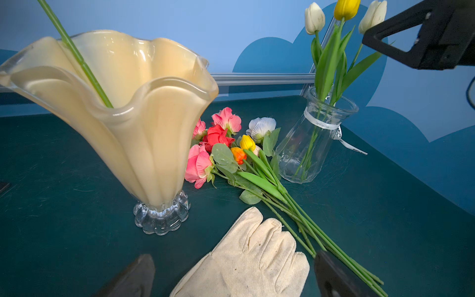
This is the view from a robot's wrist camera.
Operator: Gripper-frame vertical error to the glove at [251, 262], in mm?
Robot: 158 millimeters down.
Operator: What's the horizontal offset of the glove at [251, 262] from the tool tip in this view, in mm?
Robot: 26 millimeters right.
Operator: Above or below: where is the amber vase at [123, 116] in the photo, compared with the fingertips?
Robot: Above.
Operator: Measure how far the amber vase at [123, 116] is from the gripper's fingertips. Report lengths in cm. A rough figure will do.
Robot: About 10 centimeters.
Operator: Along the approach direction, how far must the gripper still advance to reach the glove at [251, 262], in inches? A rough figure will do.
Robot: About 4 inches.
